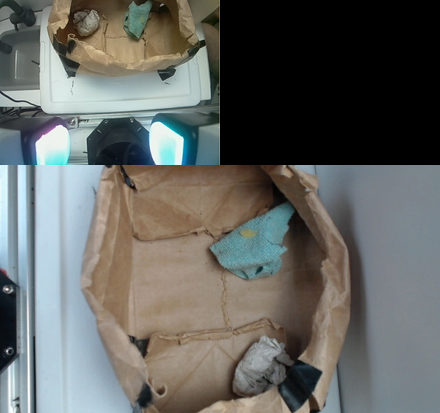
<question>how far away is the bag seen at (x=137, y=63) from the white lid seen at (x=120, y=92)
I need it in millimetres. Roughly is fine.</question>
<answer>132mm.</answer>
<question>What's the distance between point (x=197, y=28) and the paper seen at (x=86, y=22) (millimetres)? Roughly is fine.</question>
<answer>295mm.</answer>
<question>Is the camera closer to the paper seen at (x=86, y=22) than to point (x=128, y=70)? (Y/N)</question>
<answer>N.</answer>
<question>nearer the camera? the white lid seen at (x=120, y=92) or the bag seen at (x=137, y=63)</question>
<answer>The bag.</answer>
<question>Distance from camera to point (x=117, y=18): does it exceed 700mm? (Y/N)</question>
<answer>N.</answer>
<question>Between point (x=117, y=18) and point (x=119, y=11), what's the distance (millimetres)? Roughly is fine.</question>
<answer>20mm.</answer>
<question>Estimate how far from the lens point (x=197, y=28) is. I need it in millimetres. Roughly is fine.</question>
<answer>280mm.</answer>
<question>What's the distance from my viewpoint to point (x=76, y=26) (millimetres)? Roughly is fine.</question>
<answer>273mm.</answer>
